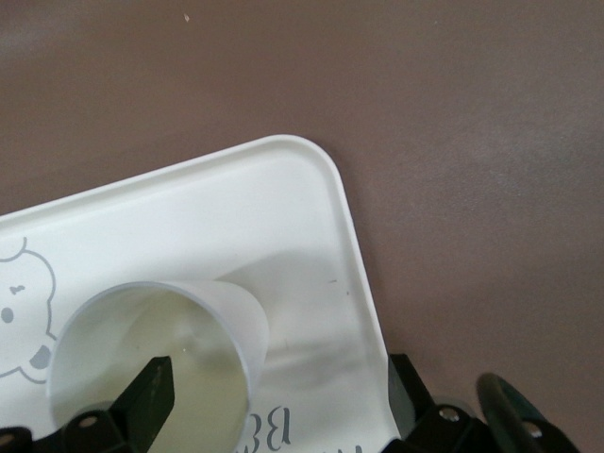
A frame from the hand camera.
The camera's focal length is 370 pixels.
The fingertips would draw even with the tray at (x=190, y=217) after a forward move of 0.058 m.
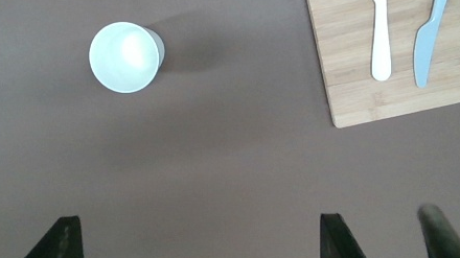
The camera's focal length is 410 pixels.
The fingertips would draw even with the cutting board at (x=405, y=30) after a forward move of 0.318 m.
